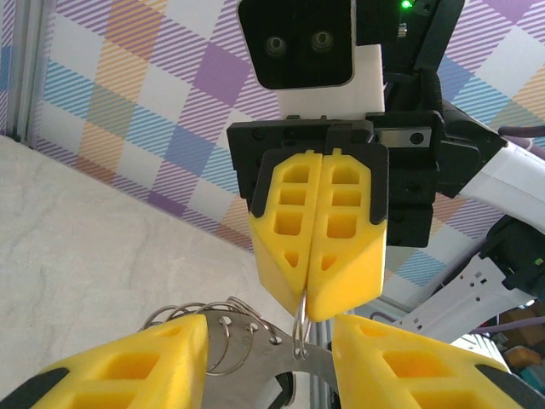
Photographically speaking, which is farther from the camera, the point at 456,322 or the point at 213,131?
the point at 213,131

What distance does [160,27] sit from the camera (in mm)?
589

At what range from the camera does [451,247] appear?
0.775 meters

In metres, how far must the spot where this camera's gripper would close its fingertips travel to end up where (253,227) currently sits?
0.042

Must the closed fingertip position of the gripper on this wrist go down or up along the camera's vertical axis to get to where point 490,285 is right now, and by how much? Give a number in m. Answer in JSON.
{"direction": "down", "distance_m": 0.063}

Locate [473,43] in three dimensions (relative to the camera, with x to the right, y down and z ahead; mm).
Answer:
(350, -277, 563)

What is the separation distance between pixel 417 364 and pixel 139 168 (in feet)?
2.457

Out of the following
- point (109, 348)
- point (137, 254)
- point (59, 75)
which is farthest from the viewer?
point (59, 75)

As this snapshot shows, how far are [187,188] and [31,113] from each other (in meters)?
0.349

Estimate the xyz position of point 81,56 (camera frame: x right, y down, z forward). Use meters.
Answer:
(-0.353, -0.282, 0.626)

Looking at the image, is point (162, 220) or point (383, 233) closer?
point (383, 233)

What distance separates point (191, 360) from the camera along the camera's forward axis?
0.249ft

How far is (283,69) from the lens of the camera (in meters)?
0.137

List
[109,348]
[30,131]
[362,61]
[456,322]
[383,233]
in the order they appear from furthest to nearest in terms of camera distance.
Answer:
[30,131] > [456,322] > [362,61] > [383,233] > [109,348]

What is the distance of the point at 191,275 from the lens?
61.4 centimetres

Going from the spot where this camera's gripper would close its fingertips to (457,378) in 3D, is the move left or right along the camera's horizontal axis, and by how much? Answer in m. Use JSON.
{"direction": "right", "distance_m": 0.034}

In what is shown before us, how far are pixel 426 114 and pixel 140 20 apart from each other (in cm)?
59.8

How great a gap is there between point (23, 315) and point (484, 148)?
1.778ft

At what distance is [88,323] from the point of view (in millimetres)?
461

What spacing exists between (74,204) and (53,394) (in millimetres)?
637

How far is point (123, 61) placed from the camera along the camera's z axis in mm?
626

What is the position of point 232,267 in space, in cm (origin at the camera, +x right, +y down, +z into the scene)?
(-7.2, 12.5, 68.1)

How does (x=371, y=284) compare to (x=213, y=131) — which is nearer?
(x=371, y=284)

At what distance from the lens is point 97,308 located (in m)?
0.481

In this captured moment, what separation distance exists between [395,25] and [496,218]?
2.498ft

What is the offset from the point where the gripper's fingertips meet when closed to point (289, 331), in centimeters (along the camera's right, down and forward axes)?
(4.1, 19.9, 53.0)

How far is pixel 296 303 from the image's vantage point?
4.26 inches
